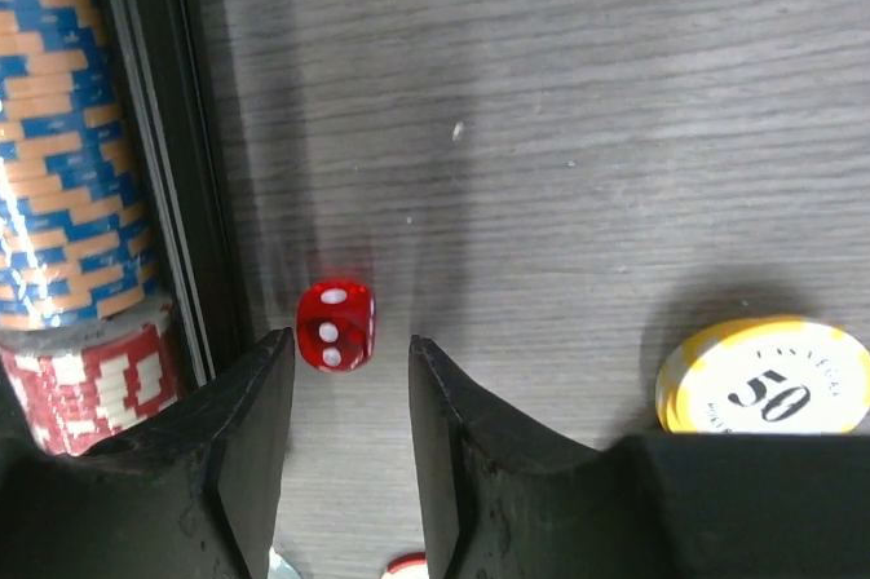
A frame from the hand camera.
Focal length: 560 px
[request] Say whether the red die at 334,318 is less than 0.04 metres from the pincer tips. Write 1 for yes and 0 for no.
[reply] 1
